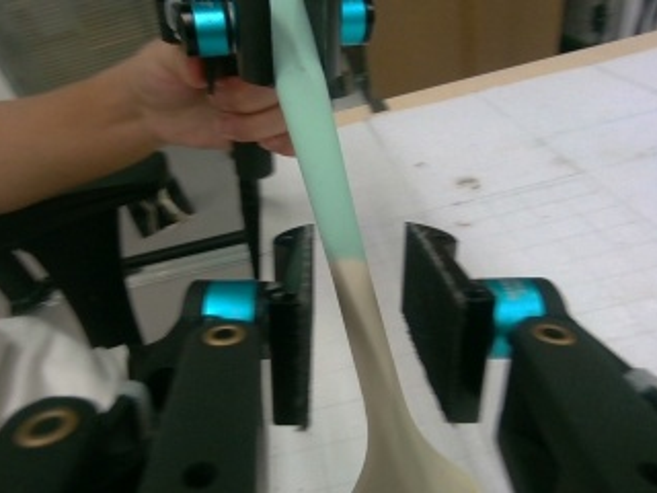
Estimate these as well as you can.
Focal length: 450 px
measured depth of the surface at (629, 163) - 13.2in
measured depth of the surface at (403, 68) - 71.1in
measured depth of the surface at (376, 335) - 4.0in
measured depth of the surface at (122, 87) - 11.7in
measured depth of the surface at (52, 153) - 13.1in
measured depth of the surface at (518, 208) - 12.5in
